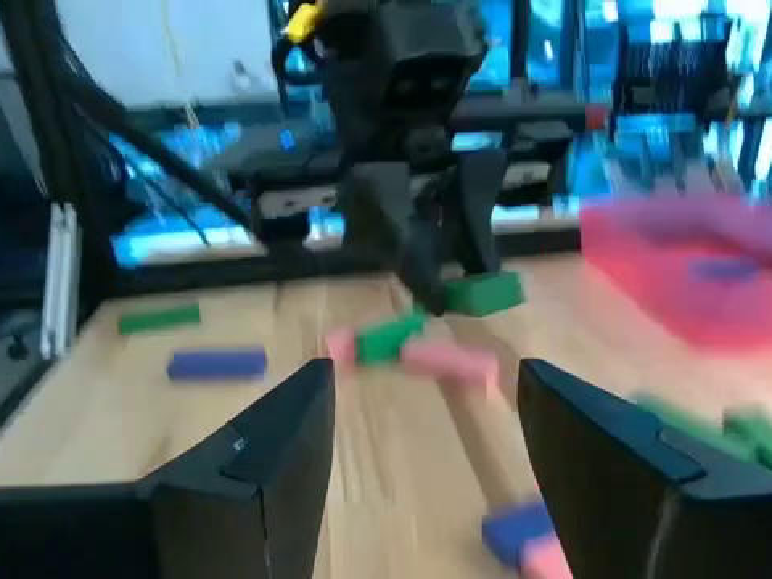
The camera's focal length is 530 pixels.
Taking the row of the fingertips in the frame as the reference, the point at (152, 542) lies below it.
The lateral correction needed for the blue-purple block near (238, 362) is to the left.
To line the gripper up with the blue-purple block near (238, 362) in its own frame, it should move 5.2 inches left and 5.7 inches down.
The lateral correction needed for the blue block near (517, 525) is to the right.
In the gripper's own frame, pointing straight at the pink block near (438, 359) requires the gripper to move down.
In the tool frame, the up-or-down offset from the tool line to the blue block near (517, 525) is 5.7 inches down.
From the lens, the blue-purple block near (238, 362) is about 16.4 inches away.
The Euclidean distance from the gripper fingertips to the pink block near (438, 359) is 11.9 inches.
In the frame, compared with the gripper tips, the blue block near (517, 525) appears lower.
